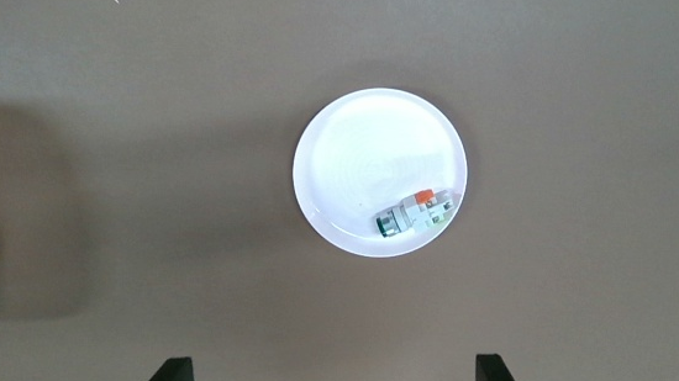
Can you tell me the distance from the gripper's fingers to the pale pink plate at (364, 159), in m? I'd put it at 0.362m.
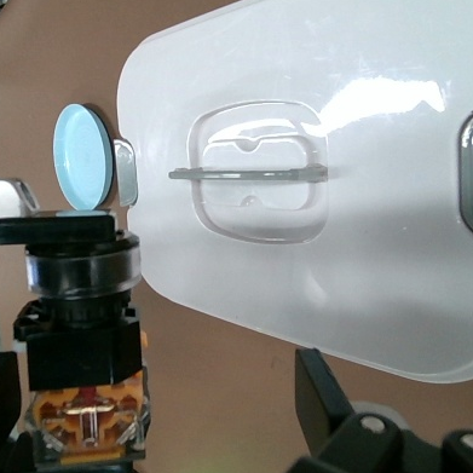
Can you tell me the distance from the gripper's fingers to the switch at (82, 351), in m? I'd put it at 0.032m.
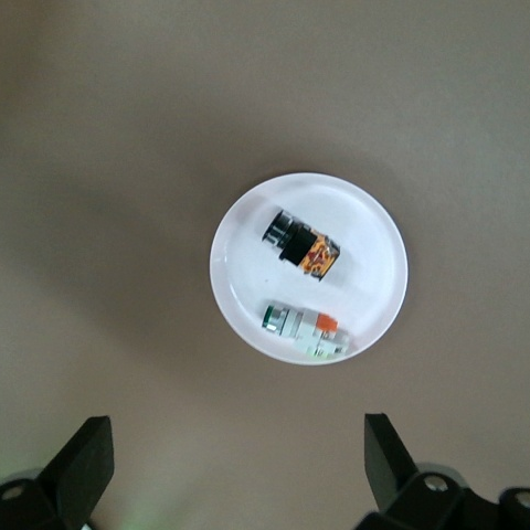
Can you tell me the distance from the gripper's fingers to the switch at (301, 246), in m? I'd put it at 0.234m.
